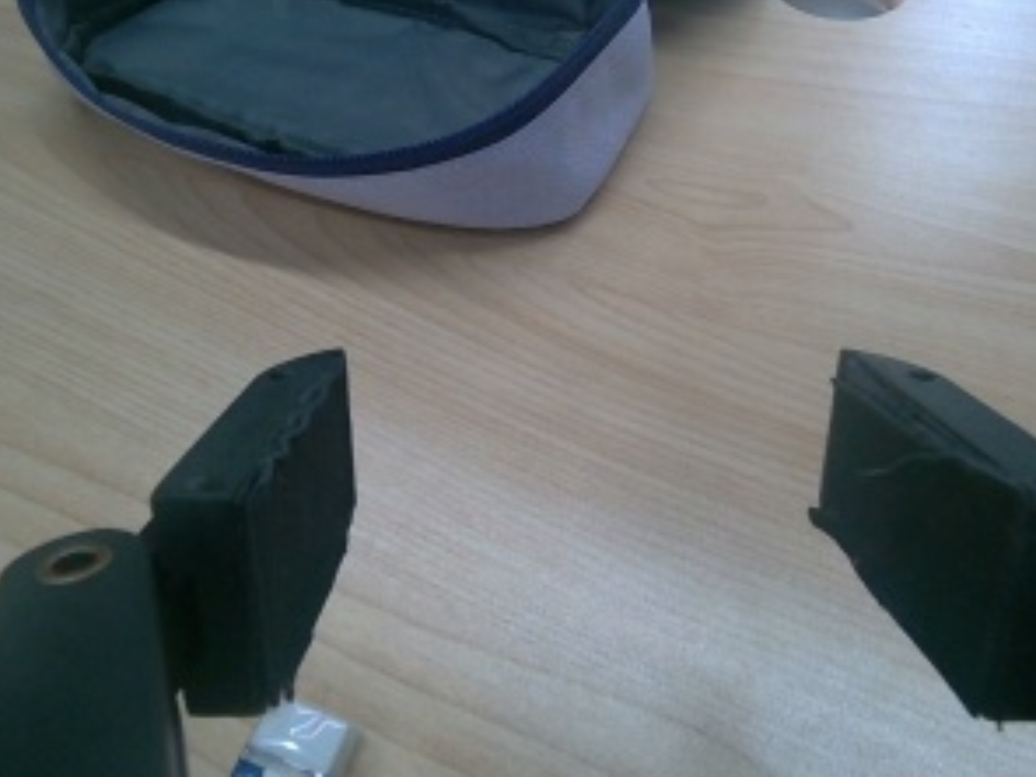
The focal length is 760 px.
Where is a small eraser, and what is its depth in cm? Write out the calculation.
Pixel: (299, 743)
Endpoints: (253, 738), (355, 738)
Size in pixels = 355 - 253 = 102 px
Actual size ≈ 1.9 cm
Depth = focal length * actual size / size in pixels = 760 * 1.9 / 102 = 14.2 cm
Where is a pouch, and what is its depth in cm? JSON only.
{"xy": [407, 75], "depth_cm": 27.2}
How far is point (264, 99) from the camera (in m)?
0.266
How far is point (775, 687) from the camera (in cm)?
15.1
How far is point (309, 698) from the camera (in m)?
0.156
